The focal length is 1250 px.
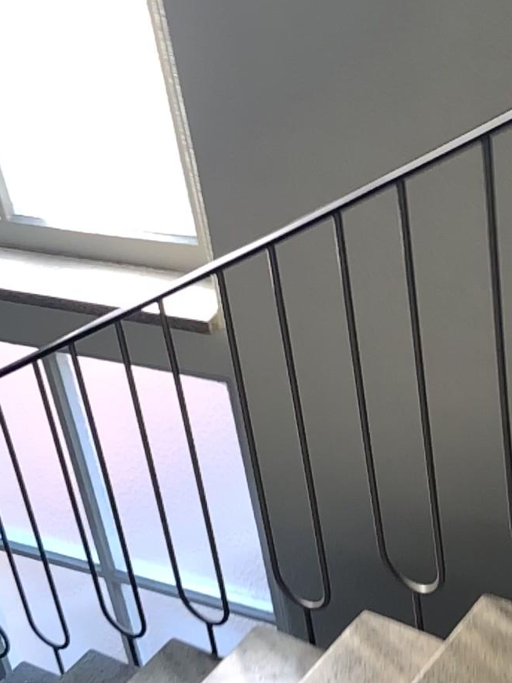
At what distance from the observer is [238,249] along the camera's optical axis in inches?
100

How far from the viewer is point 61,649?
3.71 metres

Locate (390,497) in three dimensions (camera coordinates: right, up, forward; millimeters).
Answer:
(295, -339, 2729)

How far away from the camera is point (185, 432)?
2.94 m

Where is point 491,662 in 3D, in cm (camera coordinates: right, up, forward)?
(39, -53, 208)

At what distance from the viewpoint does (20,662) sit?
152 inches

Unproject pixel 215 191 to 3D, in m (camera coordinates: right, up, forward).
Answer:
(-0.09, 0.32, 2.66)

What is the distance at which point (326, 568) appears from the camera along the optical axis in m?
2.86

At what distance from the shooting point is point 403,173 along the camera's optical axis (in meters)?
2.37

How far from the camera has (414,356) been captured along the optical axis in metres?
2.60

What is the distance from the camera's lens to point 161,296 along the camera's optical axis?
9.17 ft

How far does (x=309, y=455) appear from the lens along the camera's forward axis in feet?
9.28
